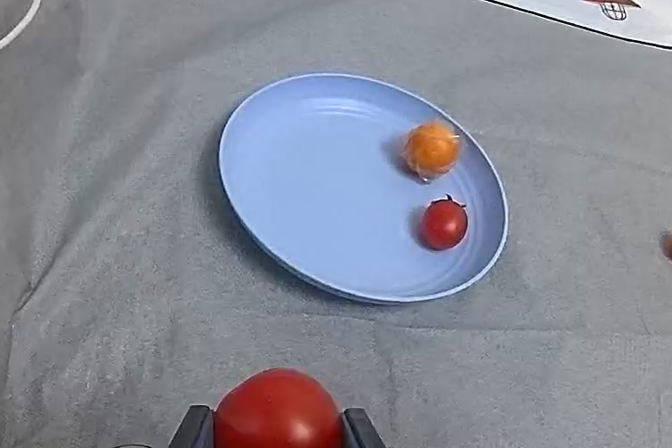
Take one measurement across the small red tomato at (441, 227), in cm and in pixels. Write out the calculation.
Actual size: about 3.6 cm
Opposite edges: (431, 249), (455, 201)
Size in pixels = sqrt((455 - 431)^2 + (249 - 201)^2) = 54 px
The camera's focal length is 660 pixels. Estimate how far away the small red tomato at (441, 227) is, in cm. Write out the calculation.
Depth = focal length * actual size / size in pixels = 660 * 3.6 / 54 = 44.0 cm
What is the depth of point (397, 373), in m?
0.371
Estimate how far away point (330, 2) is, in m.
0.568
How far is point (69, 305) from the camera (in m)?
0.358
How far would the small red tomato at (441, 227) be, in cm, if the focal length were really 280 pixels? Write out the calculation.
Depth = focal length * actual size / size in pixels = 280 * 3.6 / 54 = 18.7 cm
